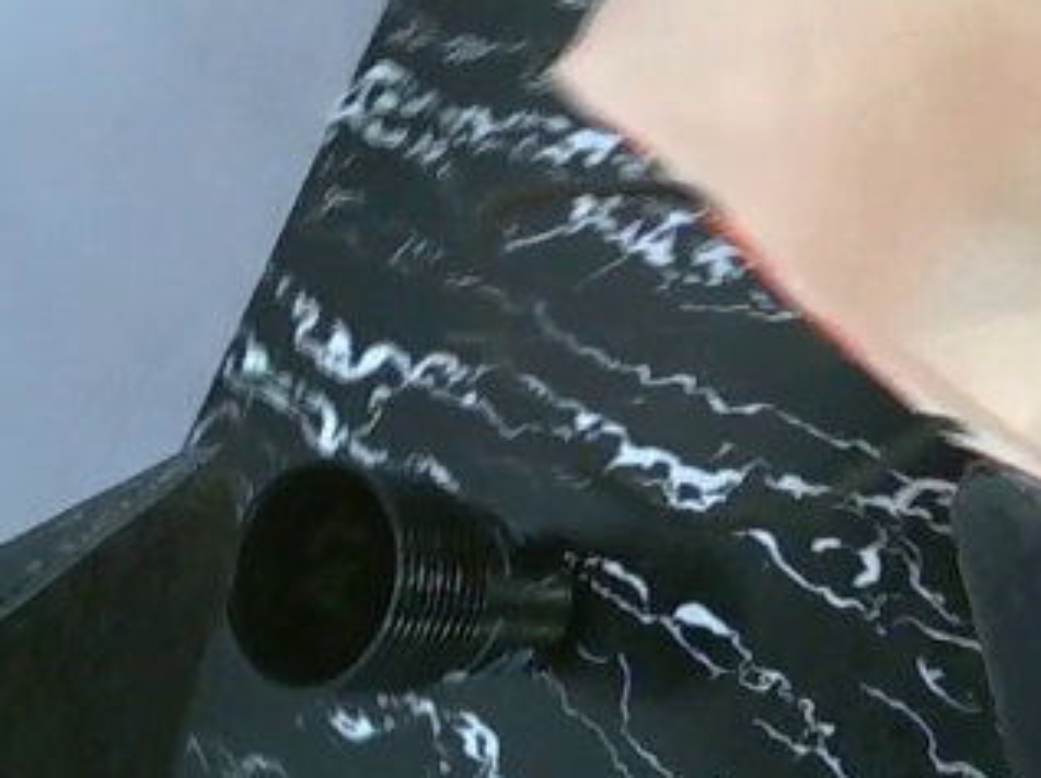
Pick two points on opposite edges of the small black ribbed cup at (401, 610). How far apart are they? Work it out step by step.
True span ≈ 8.0 cm
Endpoints: (387, 695), (424, 481)
Span in the image = √((424 − 387)² + (695 − 481)²) = 217 px
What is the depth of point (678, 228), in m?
0.604
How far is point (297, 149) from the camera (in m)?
0.731
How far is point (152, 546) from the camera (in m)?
0.124
